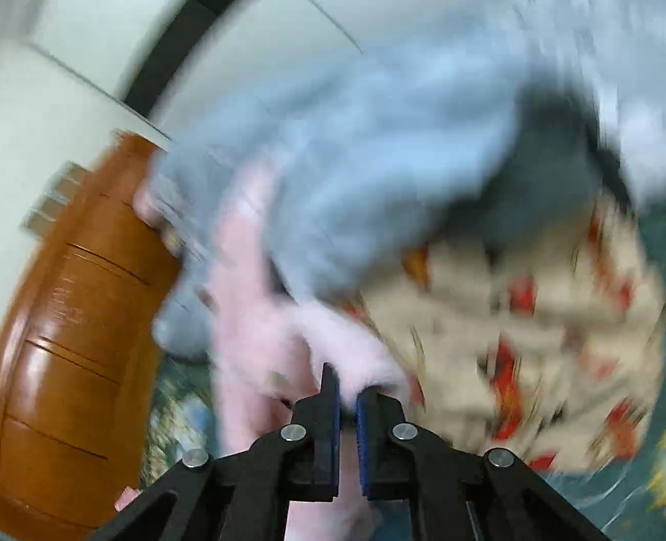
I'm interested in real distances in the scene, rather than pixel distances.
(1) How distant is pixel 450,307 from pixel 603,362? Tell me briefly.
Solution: Around 12.3 cm.
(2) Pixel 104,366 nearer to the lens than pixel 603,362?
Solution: Nope
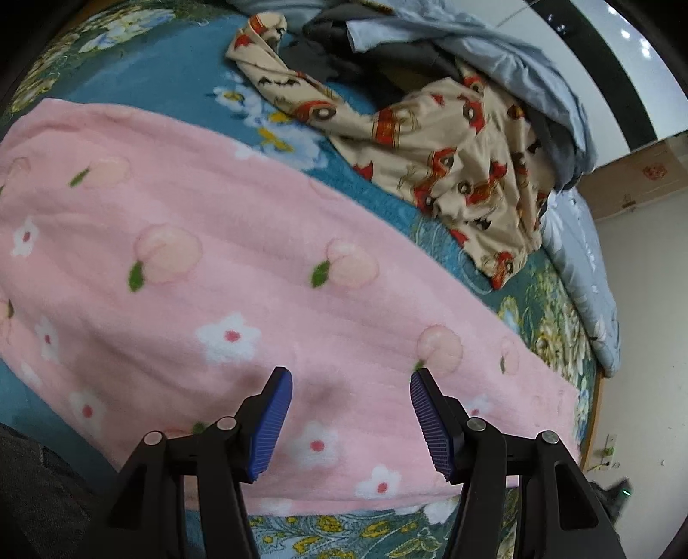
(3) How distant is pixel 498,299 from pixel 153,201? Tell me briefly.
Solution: Around 38.3 cm.
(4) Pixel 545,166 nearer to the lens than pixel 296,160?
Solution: Nope
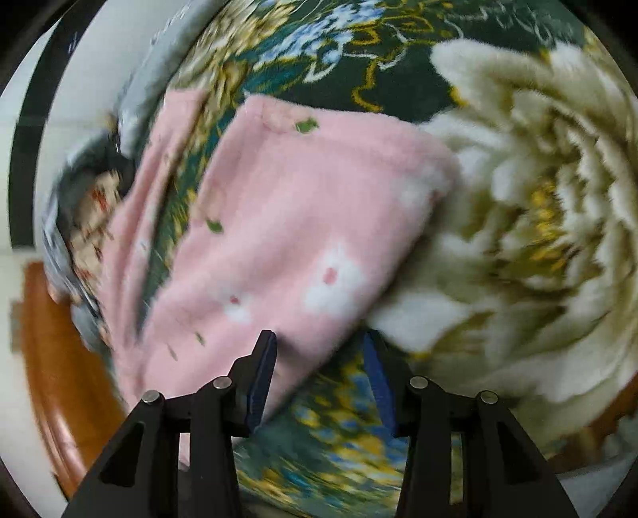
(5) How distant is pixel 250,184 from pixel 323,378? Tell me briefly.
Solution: Around 13.9 cm.
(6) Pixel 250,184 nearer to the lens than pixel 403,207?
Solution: Nope
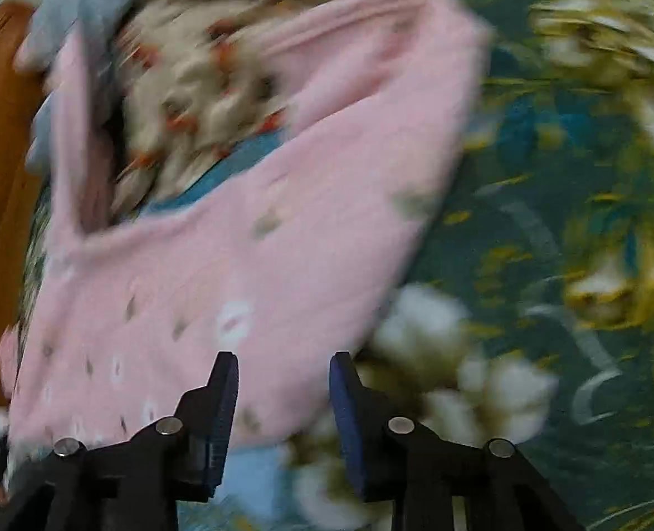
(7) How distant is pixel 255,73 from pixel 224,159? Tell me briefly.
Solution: Around 7.1 cm.
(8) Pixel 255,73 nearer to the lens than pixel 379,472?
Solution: Nope
